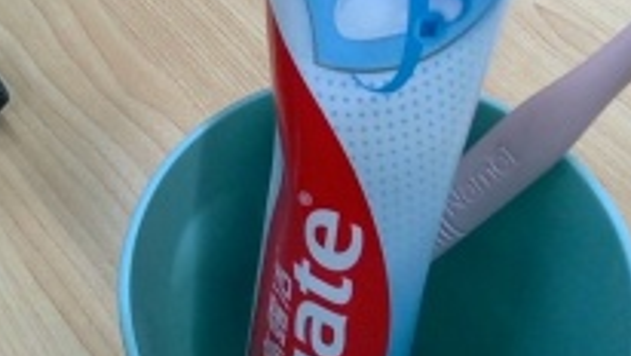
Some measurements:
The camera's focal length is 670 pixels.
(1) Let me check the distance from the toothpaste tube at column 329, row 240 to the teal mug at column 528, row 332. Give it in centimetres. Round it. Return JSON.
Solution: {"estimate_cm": 6}
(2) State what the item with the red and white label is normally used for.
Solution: Cleaning teeth
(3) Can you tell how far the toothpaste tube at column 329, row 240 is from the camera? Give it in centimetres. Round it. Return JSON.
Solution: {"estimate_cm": 11}
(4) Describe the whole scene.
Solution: A teal cup stands on a light wood-grain surface. A red, white and blue Colgate toothpaste tube and a pale pink handle, which looks like a toothbrush's, are resting in it. A small part of a dark object shows at the left edge.
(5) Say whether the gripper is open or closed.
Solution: The gripper's jaws can't be clearly seen in this photo, so it's not possible to tell.
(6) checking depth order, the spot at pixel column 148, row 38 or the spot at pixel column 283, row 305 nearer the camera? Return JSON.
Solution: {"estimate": "spot at pixel column 283, row 305"}
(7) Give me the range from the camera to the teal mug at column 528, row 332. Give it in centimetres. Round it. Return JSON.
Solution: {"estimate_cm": 14}
